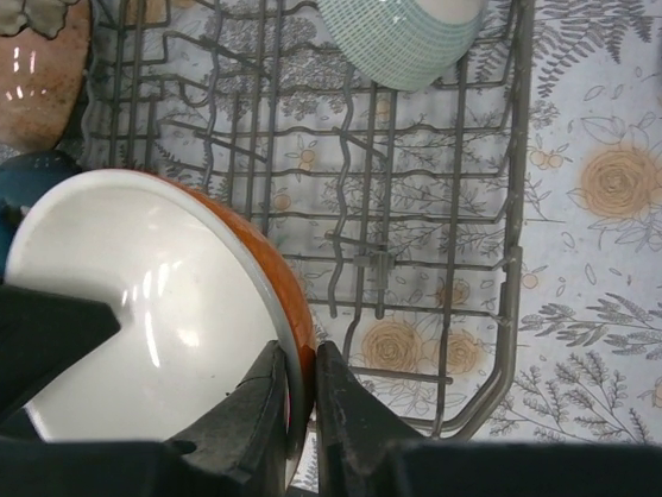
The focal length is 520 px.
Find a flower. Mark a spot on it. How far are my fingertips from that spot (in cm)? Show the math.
Where the fingertips would meet: pixel (302, 353), depth: about 14.9 cm
Flower: pixel (617, 177), depth: about 30.8 cm
Ahead = object depth - fingertip depth = 30.8 - 14.9 = 15.9 cm
Right of the fingertips: about 18.9 cm
Down from the fingertips: about -8.6 cm
Straight-line distance = sqrt(ahead^2 + right^2 + down^2) = sqrt(15.9^2 + 18.9^2 + (-8.6)^2) = 26.2 cm
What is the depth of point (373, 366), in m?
0.347
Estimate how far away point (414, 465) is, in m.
0.033
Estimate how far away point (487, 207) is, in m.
0.328
